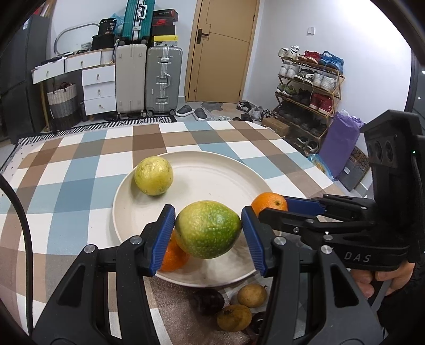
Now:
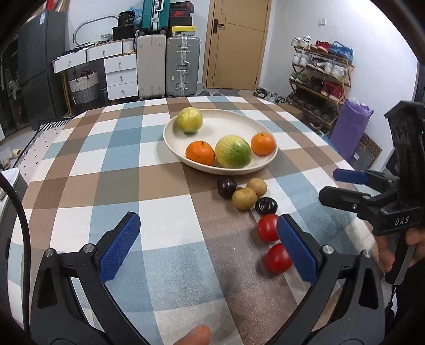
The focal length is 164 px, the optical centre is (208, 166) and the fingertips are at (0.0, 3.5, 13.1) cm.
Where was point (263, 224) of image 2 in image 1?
out of view
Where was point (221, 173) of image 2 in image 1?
[199, 286]
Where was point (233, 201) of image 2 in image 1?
[218, 324]
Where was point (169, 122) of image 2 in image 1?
[126, 178]
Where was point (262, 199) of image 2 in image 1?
[258, 317]
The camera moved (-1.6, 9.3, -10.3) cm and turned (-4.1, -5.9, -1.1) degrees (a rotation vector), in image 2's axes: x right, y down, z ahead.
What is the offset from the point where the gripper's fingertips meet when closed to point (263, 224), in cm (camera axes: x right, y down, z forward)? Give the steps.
Same point in image 1: out of view, so can't triangulate
Estimated depth ≈ 17.0 cm
Right of the camera ≈ 6.3 cm
Down from the camera ≈ 6.6 cm
Offset = (right, down, depth) - fingertips = (6.3, 6.6, 17.0) - (0.0, 3.5, 13.1) = (6.3, 3.1, 3.9) cm
Would the fingertips close on that exact spot? no
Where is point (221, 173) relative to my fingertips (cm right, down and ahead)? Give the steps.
Same point in image 1: (199, 286)
Lens distortion: too large to triangulate
Estimated depth ≈ 23.8 cm
Right of the camera = (x - centre x) · depth / focal length = (221 - 208) · 23.8 / 164 = 1.9 cm
Down from the camera = (y - centre y) · depth / focal length = (173 - 166) · 23.8 / 164 = 1.0 cm
Offset = (right, down, depth) - fingertips = (1.9, 1.0, 23.8) - (0.0, 3.5, 13.1) = (1.9, -2.5, 10.7) cm
Would the fingertips close on that exact spot? no
